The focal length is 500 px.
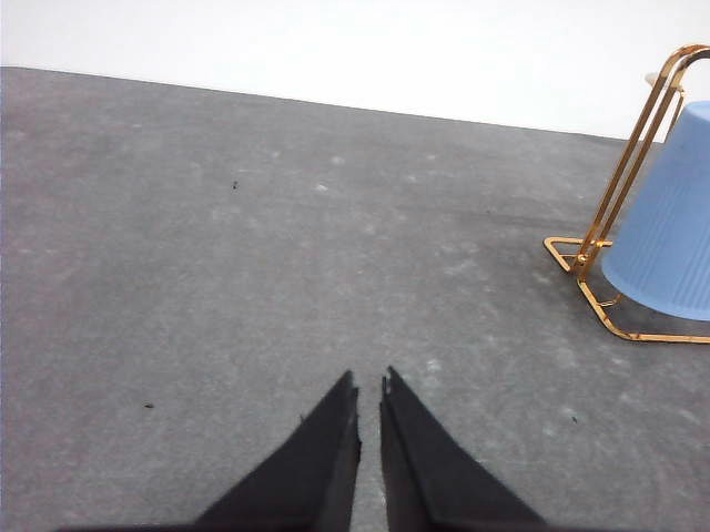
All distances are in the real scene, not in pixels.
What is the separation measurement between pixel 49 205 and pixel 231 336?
0.20m

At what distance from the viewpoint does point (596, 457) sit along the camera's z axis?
0.847 ft

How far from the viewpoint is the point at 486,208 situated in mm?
492

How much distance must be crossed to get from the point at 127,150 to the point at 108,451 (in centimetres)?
34.5

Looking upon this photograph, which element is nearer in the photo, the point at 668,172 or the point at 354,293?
the point at 668,172

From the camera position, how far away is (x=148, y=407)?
24.3cm

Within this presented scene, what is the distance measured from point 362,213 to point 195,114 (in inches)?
10.93

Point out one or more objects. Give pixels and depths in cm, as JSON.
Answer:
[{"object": "cup", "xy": [671, 238], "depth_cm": 29.2}]

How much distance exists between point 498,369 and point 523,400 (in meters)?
0.02

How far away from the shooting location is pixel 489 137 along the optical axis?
2.227 ft

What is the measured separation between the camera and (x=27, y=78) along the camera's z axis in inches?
24.16

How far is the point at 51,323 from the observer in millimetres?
281

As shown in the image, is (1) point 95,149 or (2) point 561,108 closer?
(1) point 95,149

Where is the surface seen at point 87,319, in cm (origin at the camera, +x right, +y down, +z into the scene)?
(-15.9, 3.1, 28.6)

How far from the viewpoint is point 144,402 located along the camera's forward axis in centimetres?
24.5

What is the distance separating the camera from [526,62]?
2.245 ft

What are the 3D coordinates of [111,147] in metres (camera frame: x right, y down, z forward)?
(-0.244, -0.111, 0.480)

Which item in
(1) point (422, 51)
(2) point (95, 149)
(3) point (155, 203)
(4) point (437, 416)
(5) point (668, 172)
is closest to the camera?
(4) point (437, 416)
